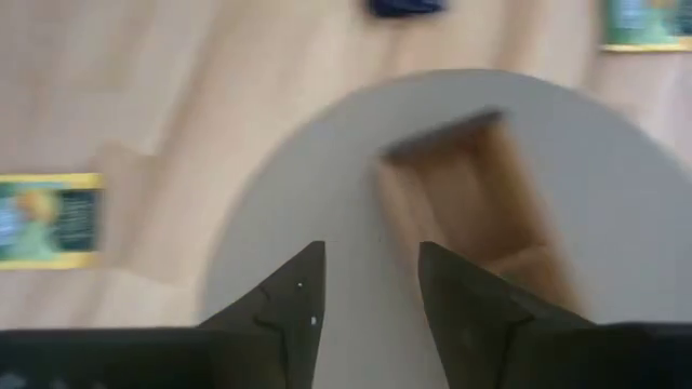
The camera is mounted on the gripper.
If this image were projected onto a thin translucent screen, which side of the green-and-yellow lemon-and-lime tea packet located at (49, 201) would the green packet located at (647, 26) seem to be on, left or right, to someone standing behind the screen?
left

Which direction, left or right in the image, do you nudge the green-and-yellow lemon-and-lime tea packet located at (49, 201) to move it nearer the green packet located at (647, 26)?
right

